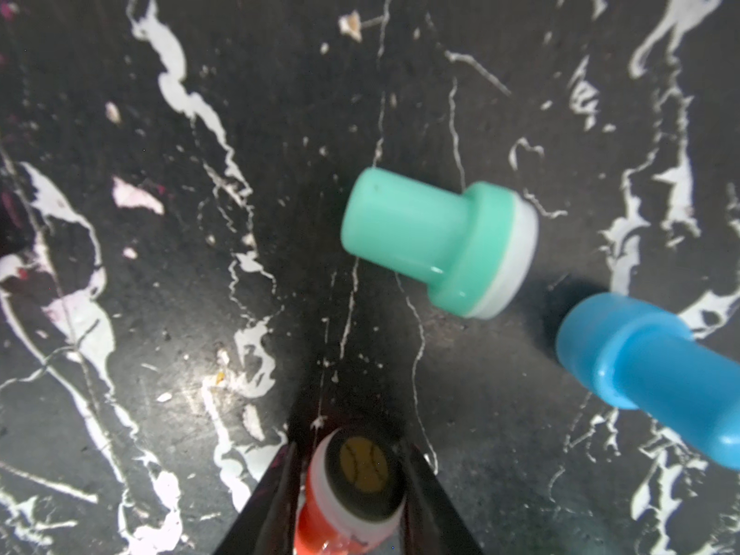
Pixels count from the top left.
Measuring in pixels up from the bottom edge of the photo, is the blue stamp near column 679, row 384 at a lesser height than the teal stamp near column 434, row 239? yes
Would the blue stamp near column 679, row 384 be cut away before the middle if you cropped the photo bit by bit from its right side? yes
If crop_x is updated from the teal stamp near column 434, row 239's center x to the blue stamp near column 679, row 384's center x, does the crop move toward the left or right? right
Measuring in pixels up from the bottom edge of the photo, is the blue stamp near column 679, row 384 at a greater height than the teal stamp near column 434, row 239? no
